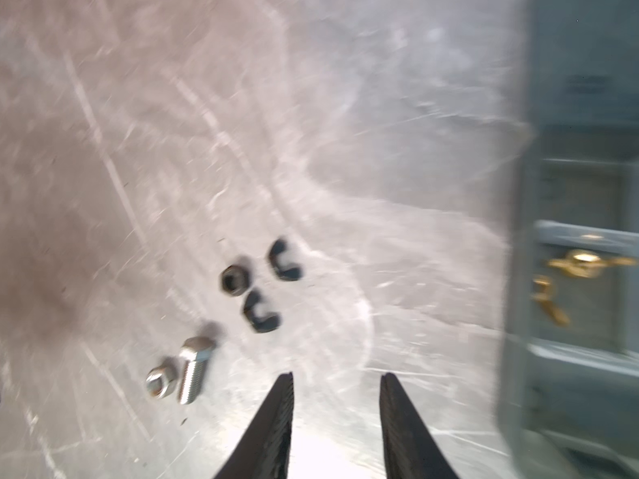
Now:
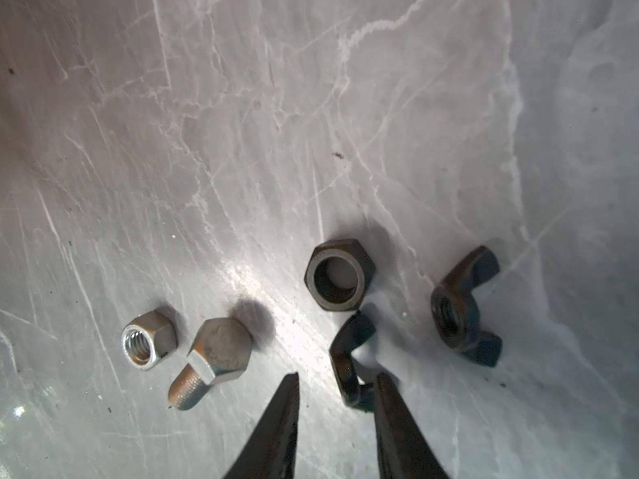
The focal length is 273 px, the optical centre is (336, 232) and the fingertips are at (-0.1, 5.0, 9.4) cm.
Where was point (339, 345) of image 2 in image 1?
[244, 307]
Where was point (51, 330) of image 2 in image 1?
[96, 435]
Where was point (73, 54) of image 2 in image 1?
[98, 263]
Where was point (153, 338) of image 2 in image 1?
[162, 373]
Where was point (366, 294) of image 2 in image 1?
[250, 284]
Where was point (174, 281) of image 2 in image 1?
[168, 340]
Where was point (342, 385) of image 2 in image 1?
[250, 321]
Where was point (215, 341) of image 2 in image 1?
[193, 342]
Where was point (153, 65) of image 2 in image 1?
[138, 248]
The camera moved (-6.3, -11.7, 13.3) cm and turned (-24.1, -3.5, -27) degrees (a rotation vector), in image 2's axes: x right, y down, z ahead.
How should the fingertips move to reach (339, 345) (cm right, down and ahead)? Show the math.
Same point in image 1: (244, 307)
Lens distortion: small
Corrected for the turn = (244, 307) rotated by (24.1, 3.5, 27) degrees = (265, 148)
Shift in y = 148 - 345 = -197 px
Pixels from centre = 148 - 232 = -84 px
Depth = (focal length * move down - pixels from centre * move ahead) / shift = (273 * (-11.7) - (-84) * 13.3) / (-197) = (-3194.1 - (-1117.2)) / (-197) = -2076.9 / (-197) = 10.5 cm
Right of the camera ≈ 0.1 cm
Down from the camera ≈ 4.1 cm
From the fingertips = (right, down, depth) - fingertips = (0.1, 4.1, 10.5) - (-0.1, 5.0, 9.4) = (0.2, -0.9, 1.1) cm
Would closing now pinch that exact spot? maybe
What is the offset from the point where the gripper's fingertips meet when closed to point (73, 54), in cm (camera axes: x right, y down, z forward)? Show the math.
Same point in image 1: (98, 263)
Lens distortion: small
Corrected for the turn = (98, 263) rotated by (24.1, 3.5, 27) degrees = (138, 31)
Shift in x = 138 - 73 = 65 px
Pixels from centre = 138 - 336 = -198 px
Depth = (focal length * move right - pixels from centre * move ahead) / shift = (273 * (-6.3) - (-198) * 13.3) / 65 = (-1719.9 - (-2633.4)) / 65 = 913.5 / 65 = 14.1 cm
Right of the camera ≈ -13.7 cm
Down from the camera ≈ -8.7 cm
From the fingertips = (right, down, depth) - fingertips = (-13.7, -8.7, 14.1) - (-0.1, 5.0, 9.4) = (-13.6, -13.7, 4.7) cm
Would closing now pinch that exact spot? no
